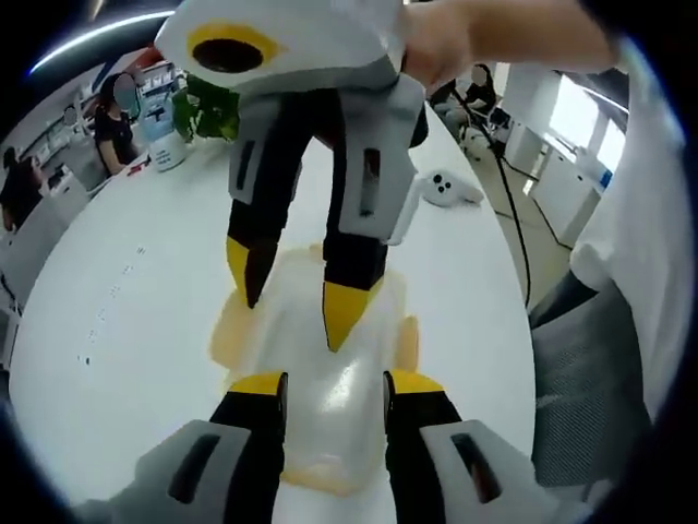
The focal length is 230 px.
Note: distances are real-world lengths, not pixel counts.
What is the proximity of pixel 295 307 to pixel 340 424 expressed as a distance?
0.128m

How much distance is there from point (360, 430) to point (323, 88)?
238 mm

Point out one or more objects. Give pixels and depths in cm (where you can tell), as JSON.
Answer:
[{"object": "leafy potted plant", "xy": [207, 104], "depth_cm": 33.2}, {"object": "white controller", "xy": [449, 188], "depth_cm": 35.4}, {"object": "person", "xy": [109, 126]}, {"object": "clear plastic food container", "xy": [316, 404]}, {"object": "broad white glossy table", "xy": [120, 306]}]

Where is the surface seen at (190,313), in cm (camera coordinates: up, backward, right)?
(-5.7, -22.1, -18.0)

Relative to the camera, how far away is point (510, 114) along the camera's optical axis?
90.07 inches

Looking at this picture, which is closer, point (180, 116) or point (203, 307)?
point (203, 307)

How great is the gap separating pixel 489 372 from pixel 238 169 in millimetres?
286

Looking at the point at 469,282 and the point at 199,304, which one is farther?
the point at 469,282

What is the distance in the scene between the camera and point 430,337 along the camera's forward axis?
0.224m

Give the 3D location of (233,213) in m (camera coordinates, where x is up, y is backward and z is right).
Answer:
(0.029, -0.117, -0.063)

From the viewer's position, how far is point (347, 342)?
21.8cm

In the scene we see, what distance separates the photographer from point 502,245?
32.4 cm

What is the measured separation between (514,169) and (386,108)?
3.716 metres

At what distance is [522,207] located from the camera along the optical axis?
1886 mm

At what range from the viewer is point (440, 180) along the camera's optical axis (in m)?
0.358

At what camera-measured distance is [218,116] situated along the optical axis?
0.371 m

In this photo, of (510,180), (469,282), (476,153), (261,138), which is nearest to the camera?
(261,138)

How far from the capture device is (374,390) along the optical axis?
18.9cm
